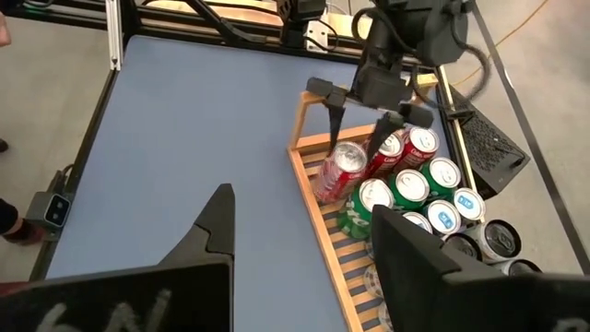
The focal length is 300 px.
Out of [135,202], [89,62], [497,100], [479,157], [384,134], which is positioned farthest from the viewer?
[497,100]

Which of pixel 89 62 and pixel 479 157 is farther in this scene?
pixel 89 62

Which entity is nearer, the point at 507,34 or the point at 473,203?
the point at 473,203

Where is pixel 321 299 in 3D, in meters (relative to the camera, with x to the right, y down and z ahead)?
(0.035, 0.215, 0.486)

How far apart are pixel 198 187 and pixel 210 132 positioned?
118 millimetres

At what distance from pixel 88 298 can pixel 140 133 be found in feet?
1.94

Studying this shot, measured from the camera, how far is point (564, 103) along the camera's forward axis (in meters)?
2.14

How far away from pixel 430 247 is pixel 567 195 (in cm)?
234.2

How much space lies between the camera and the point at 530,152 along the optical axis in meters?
1.88

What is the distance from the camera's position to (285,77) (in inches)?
26.80

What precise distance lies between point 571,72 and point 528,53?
35.5cm

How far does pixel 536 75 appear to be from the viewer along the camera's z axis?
2.23 m

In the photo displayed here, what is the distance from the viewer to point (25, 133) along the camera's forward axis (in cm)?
134.7

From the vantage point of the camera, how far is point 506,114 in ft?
6.54

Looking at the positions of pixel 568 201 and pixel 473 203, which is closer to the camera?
pixel 473 203

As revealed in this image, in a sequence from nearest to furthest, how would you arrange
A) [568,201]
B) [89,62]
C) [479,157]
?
[479,157]
[89,62]
[568,201]

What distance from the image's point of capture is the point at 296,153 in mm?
579

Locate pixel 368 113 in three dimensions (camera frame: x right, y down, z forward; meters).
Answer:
(0.154, -0.121, 0.672)

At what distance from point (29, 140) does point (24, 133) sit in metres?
0.05

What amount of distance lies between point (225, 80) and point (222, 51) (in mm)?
89

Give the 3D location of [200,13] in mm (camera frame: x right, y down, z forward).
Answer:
(-219, -342, 654)

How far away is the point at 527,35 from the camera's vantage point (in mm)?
2437

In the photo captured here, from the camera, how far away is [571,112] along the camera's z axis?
2110 mm
